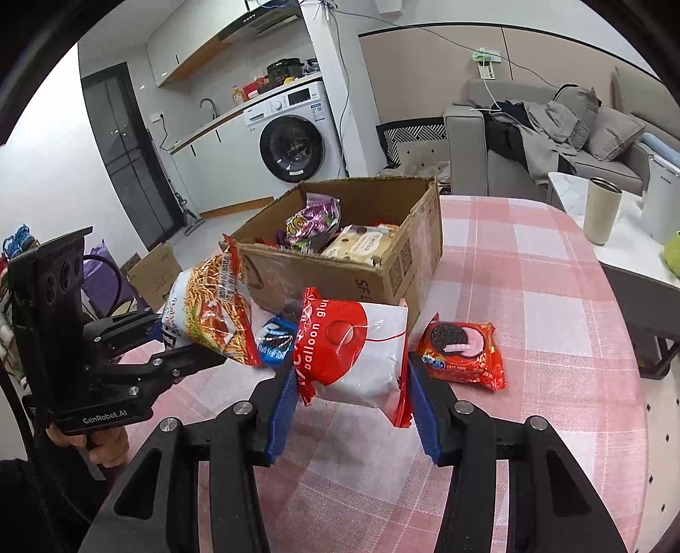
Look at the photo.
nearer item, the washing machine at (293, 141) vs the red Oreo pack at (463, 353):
red Oreo pack
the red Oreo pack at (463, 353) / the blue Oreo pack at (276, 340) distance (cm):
16.3
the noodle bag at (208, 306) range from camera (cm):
13.5
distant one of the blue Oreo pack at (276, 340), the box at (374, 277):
blue Oreo pack
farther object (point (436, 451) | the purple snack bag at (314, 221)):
purple snack bag at (314, 221)
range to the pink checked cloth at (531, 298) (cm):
22.8
